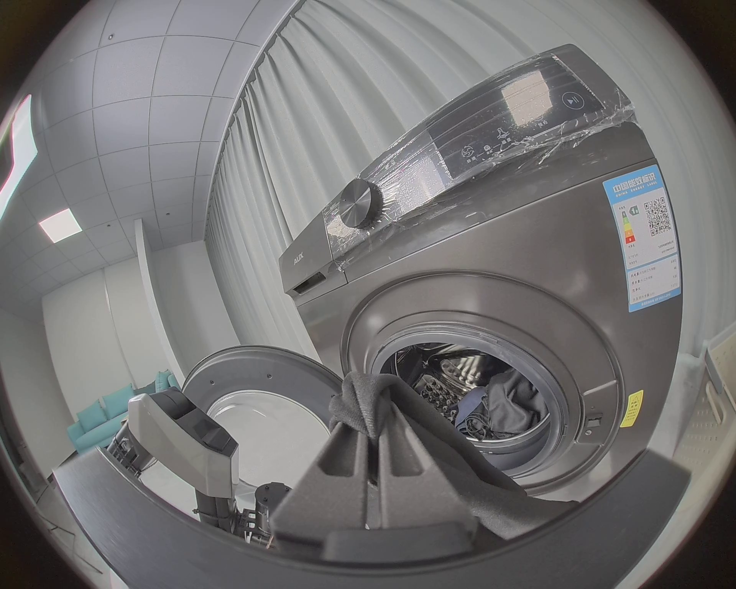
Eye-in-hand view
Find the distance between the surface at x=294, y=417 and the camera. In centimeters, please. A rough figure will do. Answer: Close to 34 cm.
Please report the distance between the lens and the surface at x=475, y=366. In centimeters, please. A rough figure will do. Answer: About 52 cm from the camera.
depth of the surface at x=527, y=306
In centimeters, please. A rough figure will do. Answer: Its depth is about 16 cm.
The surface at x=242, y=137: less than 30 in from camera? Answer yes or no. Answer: No.
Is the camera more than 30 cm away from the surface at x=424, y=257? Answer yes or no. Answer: No.
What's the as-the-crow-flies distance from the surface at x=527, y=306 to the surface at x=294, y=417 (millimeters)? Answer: Estimated: 421 mm.
